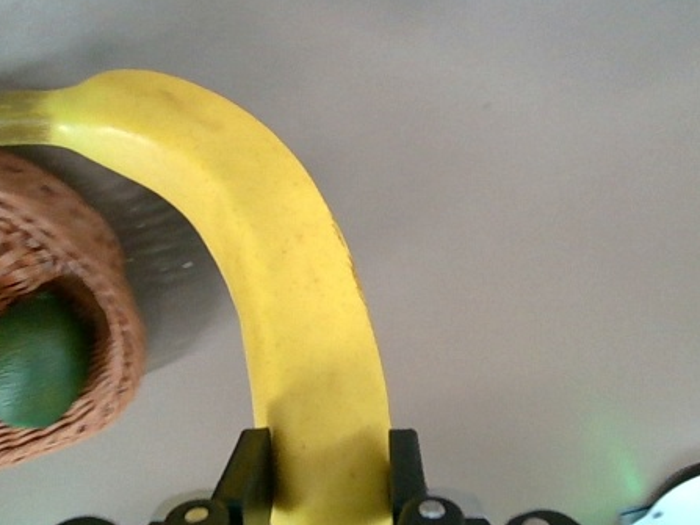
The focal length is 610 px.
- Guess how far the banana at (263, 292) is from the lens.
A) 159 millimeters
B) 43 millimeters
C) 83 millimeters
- A
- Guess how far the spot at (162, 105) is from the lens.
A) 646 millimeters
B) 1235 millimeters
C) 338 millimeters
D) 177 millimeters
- D
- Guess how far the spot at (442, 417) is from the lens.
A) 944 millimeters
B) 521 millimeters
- B
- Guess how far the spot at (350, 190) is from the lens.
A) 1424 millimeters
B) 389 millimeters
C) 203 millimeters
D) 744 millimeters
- B
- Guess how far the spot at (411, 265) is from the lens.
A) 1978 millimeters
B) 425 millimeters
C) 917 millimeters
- B
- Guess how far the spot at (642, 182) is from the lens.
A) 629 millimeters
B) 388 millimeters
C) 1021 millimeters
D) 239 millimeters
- B
